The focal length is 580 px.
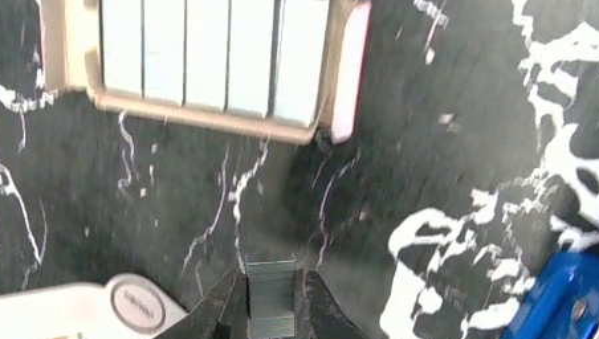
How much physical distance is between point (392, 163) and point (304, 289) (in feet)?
0.188

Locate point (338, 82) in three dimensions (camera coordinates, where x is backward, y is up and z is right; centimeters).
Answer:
(-16.6, 2.4, 1.1)

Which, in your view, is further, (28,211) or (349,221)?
(28,211)

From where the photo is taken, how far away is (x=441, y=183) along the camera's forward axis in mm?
169

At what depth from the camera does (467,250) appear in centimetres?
17.4

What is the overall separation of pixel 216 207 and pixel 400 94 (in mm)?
70

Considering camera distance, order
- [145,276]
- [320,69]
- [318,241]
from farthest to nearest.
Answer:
[145,276] > [318,241] > [320,69]

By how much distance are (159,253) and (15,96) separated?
0.232 feet

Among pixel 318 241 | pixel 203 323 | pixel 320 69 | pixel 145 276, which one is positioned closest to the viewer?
pixel 203 323

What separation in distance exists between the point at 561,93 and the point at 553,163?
2.0cm

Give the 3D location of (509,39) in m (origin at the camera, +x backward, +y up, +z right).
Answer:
(-0.153, 0.034, 0.055)

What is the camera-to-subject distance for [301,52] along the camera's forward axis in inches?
6.31

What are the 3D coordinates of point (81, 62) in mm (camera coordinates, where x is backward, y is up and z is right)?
(-175, 32, -65)

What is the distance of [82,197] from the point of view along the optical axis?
0.653 feet

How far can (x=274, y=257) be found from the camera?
0.190m

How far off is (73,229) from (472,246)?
13.7 cm

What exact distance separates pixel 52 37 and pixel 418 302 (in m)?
0.138

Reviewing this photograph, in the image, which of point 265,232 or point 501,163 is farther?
point 265,232

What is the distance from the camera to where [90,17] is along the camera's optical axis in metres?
0.170

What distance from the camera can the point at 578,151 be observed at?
15.8cm

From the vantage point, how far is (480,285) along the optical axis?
177 millimetres

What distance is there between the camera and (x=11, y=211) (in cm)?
20.8
